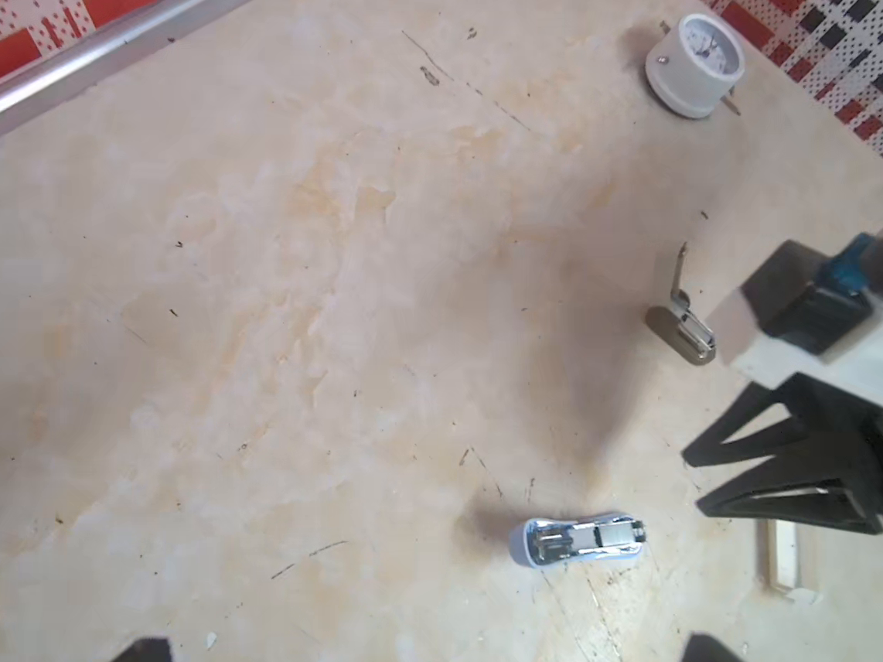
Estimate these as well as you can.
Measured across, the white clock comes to 99 millimeters.
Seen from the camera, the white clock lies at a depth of 498 millimeters.
